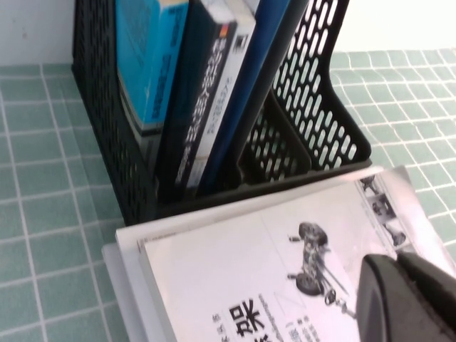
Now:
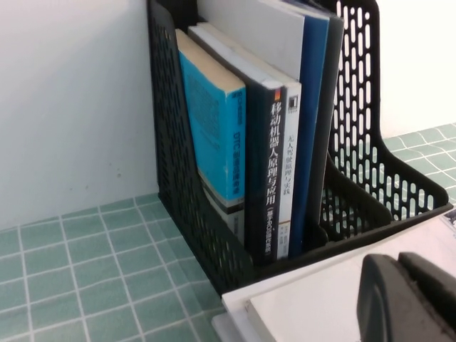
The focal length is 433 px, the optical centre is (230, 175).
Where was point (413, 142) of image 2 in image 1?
[359, 64]
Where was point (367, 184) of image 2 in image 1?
[299, 111]
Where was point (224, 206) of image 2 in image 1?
[139, 128]
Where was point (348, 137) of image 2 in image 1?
[296, 53]
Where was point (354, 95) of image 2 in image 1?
[317, 9]
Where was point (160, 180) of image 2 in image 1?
[76, 51]
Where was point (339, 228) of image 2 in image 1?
[259, 153]
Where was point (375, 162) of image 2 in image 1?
[314, 92]
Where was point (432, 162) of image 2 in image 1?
[370, 92]
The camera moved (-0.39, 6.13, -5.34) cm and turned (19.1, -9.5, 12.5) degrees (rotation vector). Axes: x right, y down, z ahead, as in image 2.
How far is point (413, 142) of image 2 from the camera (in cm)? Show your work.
Same point in image 1: (359, 64)
Lens distortion: small
With the camera's turn undone = (359, 64) rotated by (-19.1, 9.5, -12.5) degrees = (422, 174)
Parallax in y = 174 − 142 = 32 px
Pixels from centre = 174 − 175 = -1 px
Depth = (focal length × move down − pixels from centre × move ahead) ÷ parallax = (433 × 6.13 − (-1) × (-5.34)) ÷ 32 = (2654.29 − 5.34) ÷ 32 = 2648.95 ÷ 32 = 82.8 cm
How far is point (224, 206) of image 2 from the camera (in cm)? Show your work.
Same point in image 1: (139, 128)
Lens distortion: small
With the camera's turn undone = (139, 128) rotated by (-19.1, 9.5, -12.5) degrees = (219, 286)
Parallax in y = 286 − 206 = 80 px
Pixels from centre = 286 − 175 = 111 px
Depth = (focal length × move down − pixels from centre × move ahead) ÷ parallax = (433 × 6.13 − 111 × (-5.34)) ÷ 80 = (2654.29 − (-592.74)) ÷ 80 = 3247.03 ÷ 80 = 40.6 cm
